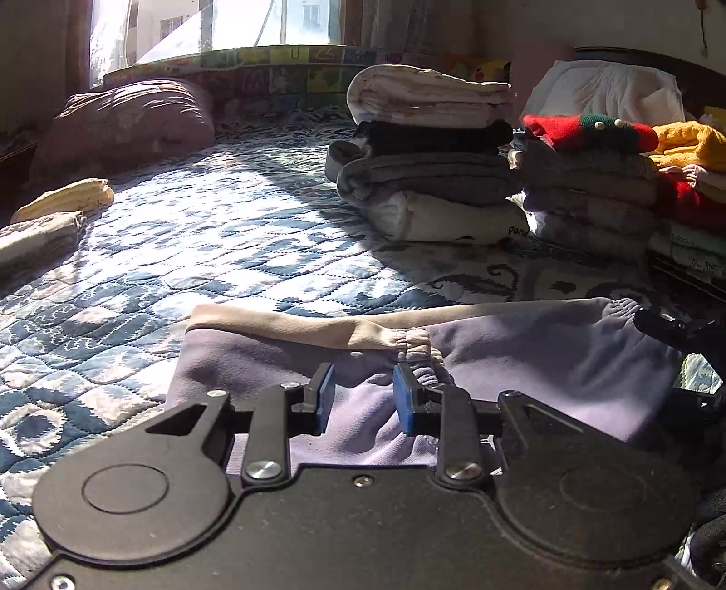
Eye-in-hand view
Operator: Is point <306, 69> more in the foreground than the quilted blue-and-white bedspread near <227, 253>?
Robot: No
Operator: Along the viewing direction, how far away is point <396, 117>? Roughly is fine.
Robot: Approx. 39 centimeters
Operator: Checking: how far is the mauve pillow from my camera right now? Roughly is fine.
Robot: Approx. 79 centimeters
